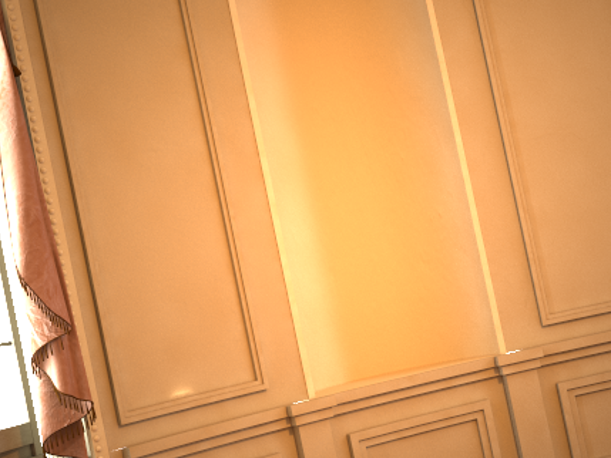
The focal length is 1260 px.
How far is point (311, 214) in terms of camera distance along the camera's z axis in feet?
19.3

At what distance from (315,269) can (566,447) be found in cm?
139

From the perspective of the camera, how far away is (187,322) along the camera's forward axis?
5.02 meters

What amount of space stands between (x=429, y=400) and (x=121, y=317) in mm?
1458

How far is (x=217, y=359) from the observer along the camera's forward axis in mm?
5066

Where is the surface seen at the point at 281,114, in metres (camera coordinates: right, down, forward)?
(-0.11, -0.53, 5.87)

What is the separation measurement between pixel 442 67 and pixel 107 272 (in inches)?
72.4

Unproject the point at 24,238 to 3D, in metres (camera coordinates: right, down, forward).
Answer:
(-1.00, 0.03, 4.52)

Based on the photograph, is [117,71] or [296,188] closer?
[117,71]

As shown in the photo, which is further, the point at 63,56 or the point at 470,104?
the point at 470,104

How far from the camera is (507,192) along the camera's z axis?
18.6ft

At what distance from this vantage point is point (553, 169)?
5.72 meters

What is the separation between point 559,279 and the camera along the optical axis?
18.6ft

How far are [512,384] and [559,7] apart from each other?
174 centimetres

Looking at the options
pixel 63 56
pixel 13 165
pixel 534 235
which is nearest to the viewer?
pixel 13 165

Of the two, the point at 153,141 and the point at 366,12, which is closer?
the point at 153,141

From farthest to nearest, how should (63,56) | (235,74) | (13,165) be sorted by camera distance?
1. (235,74)
2. (63,56)
3. (13,165)

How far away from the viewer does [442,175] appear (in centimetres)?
579

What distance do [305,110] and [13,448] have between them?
2.18m

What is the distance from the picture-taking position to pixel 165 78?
516 centimetres

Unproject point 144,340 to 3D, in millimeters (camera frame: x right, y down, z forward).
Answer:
(-619, 432, 4883)

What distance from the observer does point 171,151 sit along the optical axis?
16.8 feet

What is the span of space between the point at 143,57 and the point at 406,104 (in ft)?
4.51
